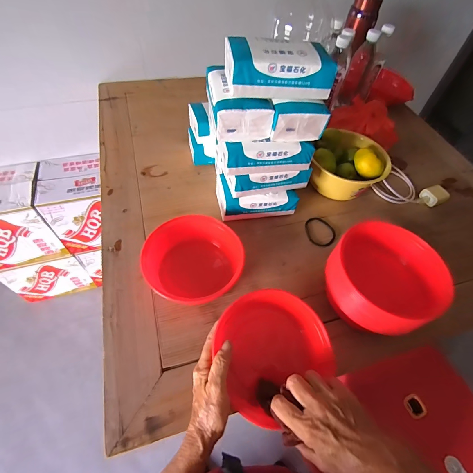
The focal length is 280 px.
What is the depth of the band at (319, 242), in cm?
59.5
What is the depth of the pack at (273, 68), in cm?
43.4
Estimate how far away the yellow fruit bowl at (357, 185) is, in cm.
64.2
